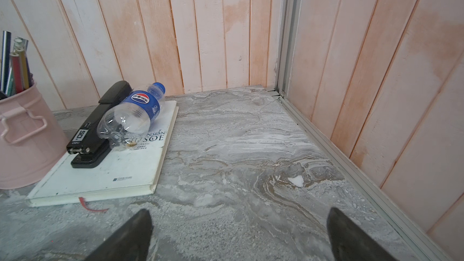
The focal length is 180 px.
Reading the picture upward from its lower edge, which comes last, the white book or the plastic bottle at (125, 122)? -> the plastic bottle
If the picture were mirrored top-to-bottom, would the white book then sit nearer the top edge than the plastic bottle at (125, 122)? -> yes
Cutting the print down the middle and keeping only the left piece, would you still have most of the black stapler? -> yes
